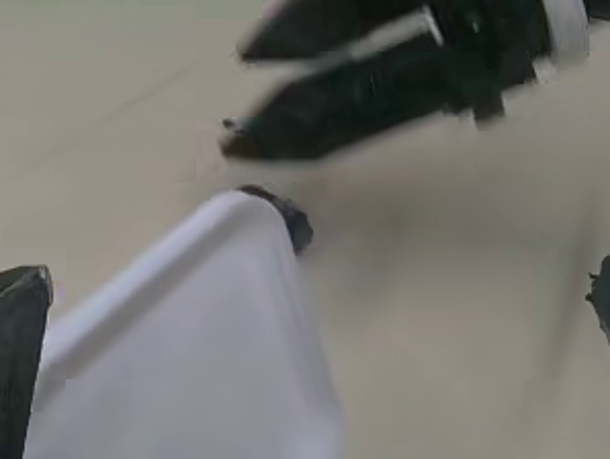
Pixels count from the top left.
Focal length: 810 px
Roughly how far is pixel (291, 267) from pixel (275, 285) in the actual scene in centimeters? 0.7
Does pixel (123, 347) appear closer to the camera than pixel (275, 285) in this picture? Write 1 for yes and 0 for no. 1
Determine whether pixel (496, 427) or pixel (177, 451) is closer to the camera. pixel (177, 451)
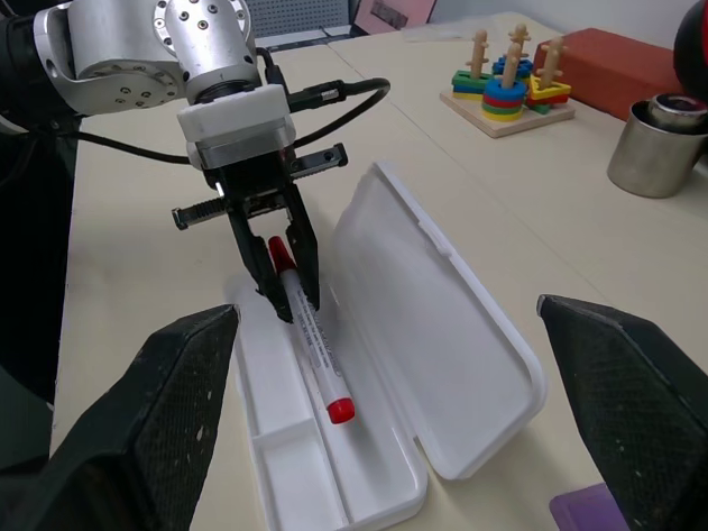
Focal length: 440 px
Roughly how far is pixel (696, 158) from pixel (520, 39) in the actual scene in centimeters? 26.1
Does pixel (254, 135) appear closer to the camera than pixel (150, 418) in this picture? Write 1 for yes and 0 for no. 0
Determine whether pixel (641, 350) or pixel (696, 158) is closer to the camera. pixel (641, 350)
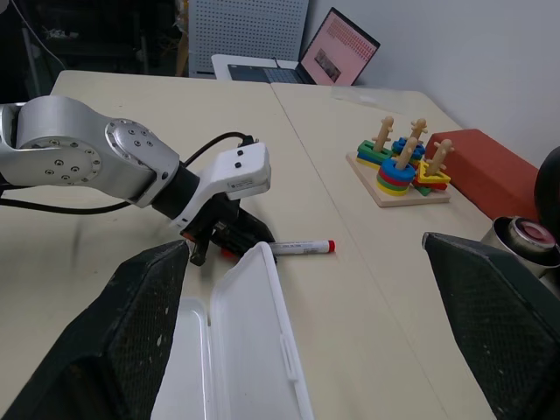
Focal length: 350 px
Roughly how far is pixel (290, 400) from pixel (283, 129) in the actual scene in centimeters? 48.2
Does pixel (497, 272) appear closer to the camera than pixel (454, 144) in this picture? Write 1 for yes and 0 for no. 1
Determine whether pixel (283, 129) or pixel (290, 400) is closer to the camera. pixel (290, 400)
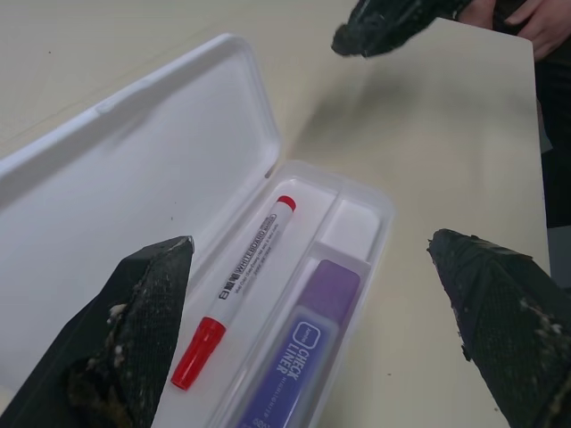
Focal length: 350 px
Roughly how far is pixel (409, 394) from pixel (119, 296) in the actual scene in centimeters? 16.0
Does pixel (155, 135) appear closer to the camera than pixel (295, 198) in this picture? Write 1 for yes and 0 for no. 1
